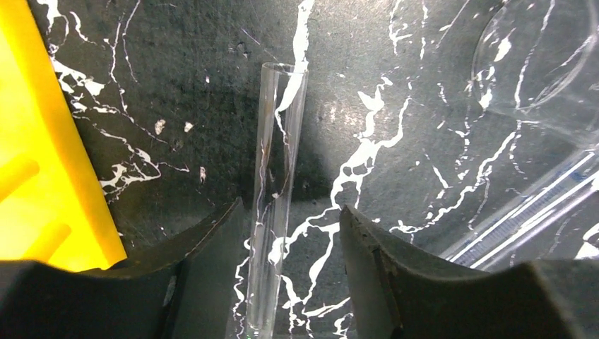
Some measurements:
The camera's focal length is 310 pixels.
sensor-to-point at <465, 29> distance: 5 in
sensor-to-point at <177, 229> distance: 6 in
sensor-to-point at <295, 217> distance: 6 in
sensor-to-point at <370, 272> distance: 3 in
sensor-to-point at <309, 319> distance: 8 in
